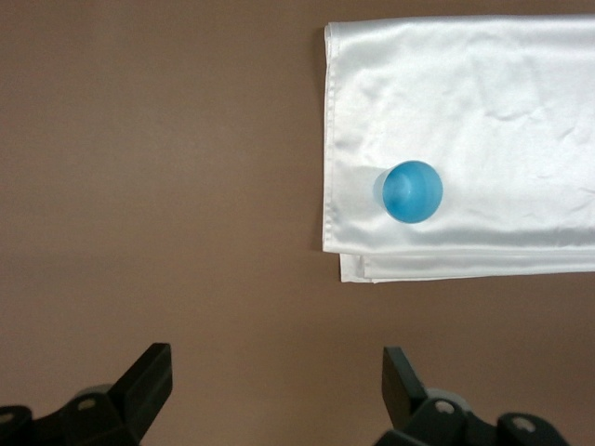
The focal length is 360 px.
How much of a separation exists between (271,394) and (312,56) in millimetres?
500

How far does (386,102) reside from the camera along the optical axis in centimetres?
49.3

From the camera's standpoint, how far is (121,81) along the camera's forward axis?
1.599ft

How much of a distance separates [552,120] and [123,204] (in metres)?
0.618

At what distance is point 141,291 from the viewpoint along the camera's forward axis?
528 millimetres

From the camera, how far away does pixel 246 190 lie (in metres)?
0.511

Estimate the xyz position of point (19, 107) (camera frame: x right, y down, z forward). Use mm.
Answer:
(-384, -164, 489)

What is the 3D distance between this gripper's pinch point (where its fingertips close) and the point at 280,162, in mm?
376

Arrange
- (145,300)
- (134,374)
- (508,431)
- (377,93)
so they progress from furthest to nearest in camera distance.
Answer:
(145,300)
(377,93)
(134,374)
(508,431)

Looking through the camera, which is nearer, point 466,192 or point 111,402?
point 111,402

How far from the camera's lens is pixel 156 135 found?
49.8 centimetres

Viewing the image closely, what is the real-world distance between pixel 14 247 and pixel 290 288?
1.322 ft

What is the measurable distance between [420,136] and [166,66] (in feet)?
1.186

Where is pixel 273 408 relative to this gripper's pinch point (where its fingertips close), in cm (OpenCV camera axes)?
(-3.1, 22.1, 39.4)

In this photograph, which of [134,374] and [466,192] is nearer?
[134,374]

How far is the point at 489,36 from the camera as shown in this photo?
48.0 cm

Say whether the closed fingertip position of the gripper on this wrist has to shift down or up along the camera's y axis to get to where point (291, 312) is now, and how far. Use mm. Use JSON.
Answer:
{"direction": "down", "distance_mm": 66}

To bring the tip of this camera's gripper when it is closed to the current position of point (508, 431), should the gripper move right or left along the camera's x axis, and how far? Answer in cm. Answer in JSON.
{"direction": "right", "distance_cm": 6.5}

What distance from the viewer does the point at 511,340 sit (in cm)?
55.0

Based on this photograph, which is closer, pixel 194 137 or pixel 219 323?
pixel 194 137

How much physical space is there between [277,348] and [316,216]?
21.1 centimetres

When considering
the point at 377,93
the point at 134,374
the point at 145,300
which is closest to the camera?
the point at 134,374

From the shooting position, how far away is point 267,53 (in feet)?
1.596

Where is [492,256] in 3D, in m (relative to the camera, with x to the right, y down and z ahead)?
(0.280, 0.044, 0.523)

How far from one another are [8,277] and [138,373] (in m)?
0.543

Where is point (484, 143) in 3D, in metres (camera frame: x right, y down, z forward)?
(0.260, -0.118, 0.505)

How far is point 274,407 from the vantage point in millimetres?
558
